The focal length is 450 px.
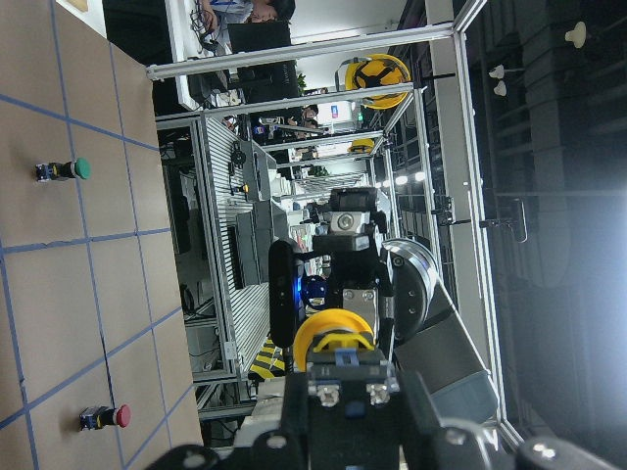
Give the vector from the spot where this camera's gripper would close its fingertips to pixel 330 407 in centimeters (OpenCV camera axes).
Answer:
(-0.8, -0.6, -2.3)

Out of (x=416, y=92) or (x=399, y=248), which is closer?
(x=399, y=248)

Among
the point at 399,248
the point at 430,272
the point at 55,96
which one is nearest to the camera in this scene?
the point at 399,248

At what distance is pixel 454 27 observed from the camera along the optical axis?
127.0 centimetres

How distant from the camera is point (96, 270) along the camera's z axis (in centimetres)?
92.6

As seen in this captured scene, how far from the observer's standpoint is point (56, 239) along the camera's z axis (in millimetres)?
805

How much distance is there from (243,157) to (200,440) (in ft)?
5.034

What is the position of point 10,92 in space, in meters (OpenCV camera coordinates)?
(-0.494, -0.233, 0.730)

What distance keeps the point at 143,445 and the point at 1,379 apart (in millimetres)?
486

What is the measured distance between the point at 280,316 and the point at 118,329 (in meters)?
0.764

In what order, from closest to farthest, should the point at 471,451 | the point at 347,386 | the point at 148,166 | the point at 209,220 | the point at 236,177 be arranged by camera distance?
the point at 471,451 → the point at 347,386 → the point at 148,166 → the point at 209,220 → the point at 236,177

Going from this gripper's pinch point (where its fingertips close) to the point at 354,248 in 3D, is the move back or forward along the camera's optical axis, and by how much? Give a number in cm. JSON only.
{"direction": "forward", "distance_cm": 6.5}

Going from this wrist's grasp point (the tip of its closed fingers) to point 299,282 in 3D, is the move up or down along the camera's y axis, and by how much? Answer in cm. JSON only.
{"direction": "up", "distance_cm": 2.2}

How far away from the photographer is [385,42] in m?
1.286

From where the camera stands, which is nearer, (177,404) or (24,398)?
(24,398)

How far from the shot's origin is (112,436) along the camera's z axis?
0.910 m

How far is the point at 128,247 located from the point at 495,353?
44.23 inches

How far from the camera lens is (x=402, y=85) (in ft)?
6.080

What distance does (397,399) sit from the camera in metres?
0.138

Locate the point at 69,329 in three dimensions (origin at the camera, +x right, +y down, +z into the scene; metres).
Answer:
(-0.442, 0.166, 0.811)

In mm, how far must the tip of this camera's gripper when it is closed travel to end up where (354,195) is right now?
118

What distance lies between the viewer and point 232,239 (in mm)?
2142

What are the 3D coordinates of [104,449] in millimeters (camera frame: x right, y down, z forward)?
(-410, 412, 875)

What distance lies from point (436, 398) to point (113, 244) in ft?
2.719

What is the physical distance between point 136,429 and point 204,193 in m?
1.138

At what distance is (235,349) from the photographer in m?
1.986

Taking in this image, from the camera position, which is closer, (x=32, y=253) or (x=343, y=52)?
(x=32, y=253)
